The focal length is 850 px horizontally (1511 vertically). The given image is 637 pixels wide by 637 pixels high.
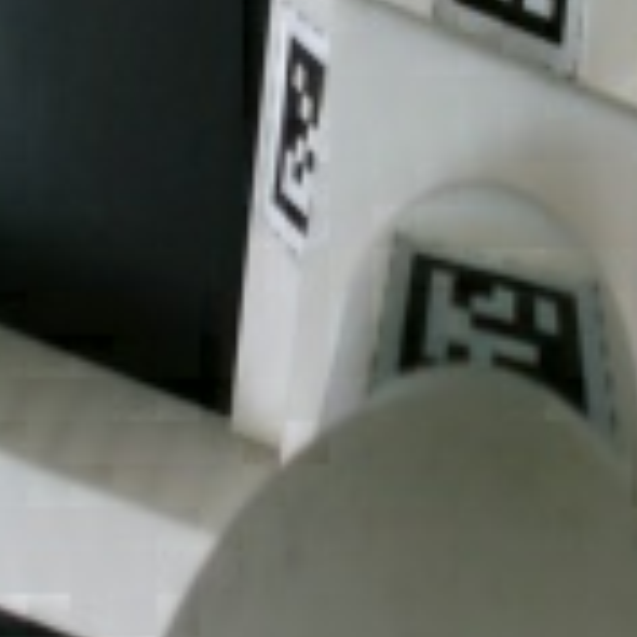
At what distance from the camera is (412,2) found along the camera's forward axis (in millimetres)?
150

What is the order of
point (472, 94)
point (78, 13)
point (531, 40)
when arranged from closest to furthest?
point (472, 94)
point (531, 40)
point (78, 13)

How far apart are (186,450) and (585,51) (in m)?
0.094

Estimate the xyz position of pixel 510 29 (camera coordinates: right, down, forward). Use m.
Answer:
(0.034, -0.029, 0.149)

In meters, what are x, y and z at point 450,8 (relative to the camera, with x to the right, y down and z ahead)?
(0.023, -0.031, 0.149)

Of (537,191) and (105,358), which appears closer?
(537,191)

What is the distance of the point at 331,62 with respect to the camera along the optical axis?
11.5 centimetres

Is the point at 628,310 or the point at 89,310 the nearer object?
the point at 628,310

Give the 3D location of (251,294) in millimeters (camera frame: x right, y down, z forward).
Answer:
(-14, -3, 181)

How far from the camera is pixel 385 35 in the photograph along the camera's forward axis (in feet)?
0.371

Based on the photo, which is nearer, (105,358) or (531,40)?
(531,40)

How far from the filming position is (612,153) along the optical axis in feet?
0.370

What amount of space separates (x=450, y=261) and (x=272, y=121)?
0.234ft

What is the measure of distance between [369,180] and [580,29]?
0.180ft

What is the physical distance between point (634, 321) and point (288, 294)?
77 mm

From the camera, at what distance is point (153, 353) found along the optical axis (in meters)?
0.197

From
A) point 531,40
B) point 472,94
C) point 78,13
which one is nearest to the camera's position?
point 472,94

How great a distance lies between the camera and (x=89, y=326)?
19.7cm

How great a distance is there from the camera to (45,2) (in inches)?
7.19

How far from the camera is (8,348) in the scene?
0.637ft

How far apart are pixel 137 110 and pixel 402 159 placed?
86 millimetres

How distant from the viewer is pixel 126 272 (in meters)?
0.193
